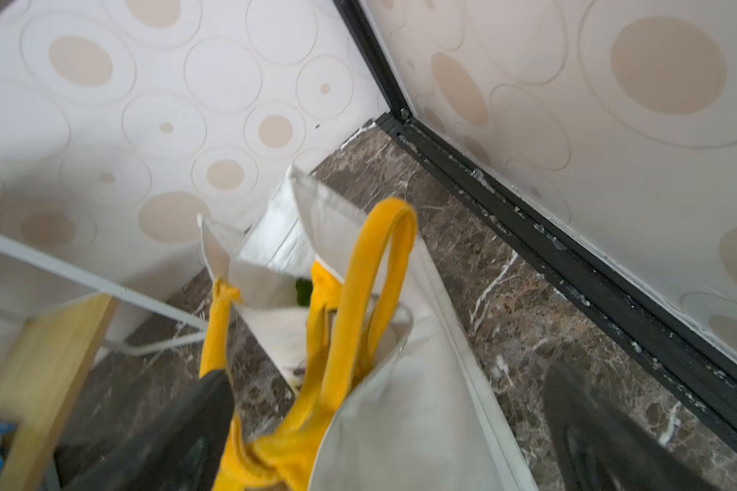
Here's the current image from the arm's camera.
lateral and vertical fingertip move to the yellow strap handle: left by 50 millimetres; down by 79 millimetres
